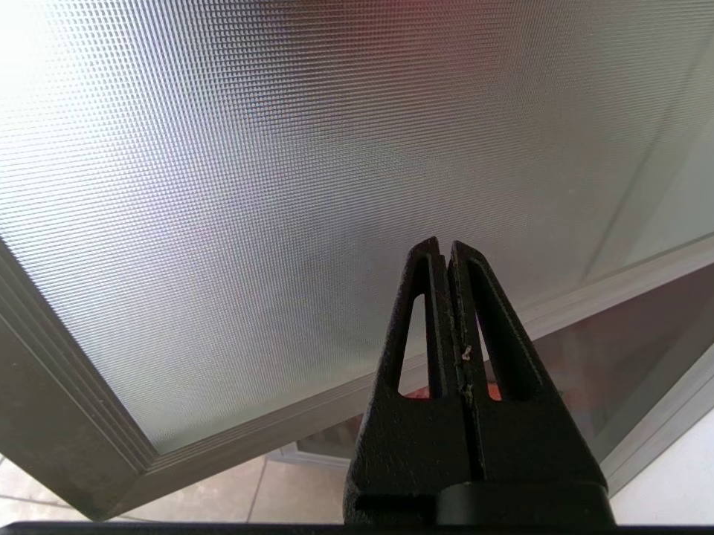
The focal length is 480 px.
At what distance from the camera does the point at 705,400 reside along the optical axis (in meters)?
0.576

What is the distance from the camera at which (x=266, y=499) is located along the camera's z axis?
1.102 metres

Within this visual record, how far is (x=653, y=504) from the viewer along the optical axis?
2.330 feet

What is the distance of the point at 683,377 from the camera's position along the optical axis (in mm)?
555

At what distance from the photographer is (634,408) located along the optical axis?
0.624 m

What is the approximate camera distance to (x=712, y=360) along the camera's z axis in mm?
521

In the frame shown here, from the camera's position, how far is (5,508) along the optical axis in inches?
43.71
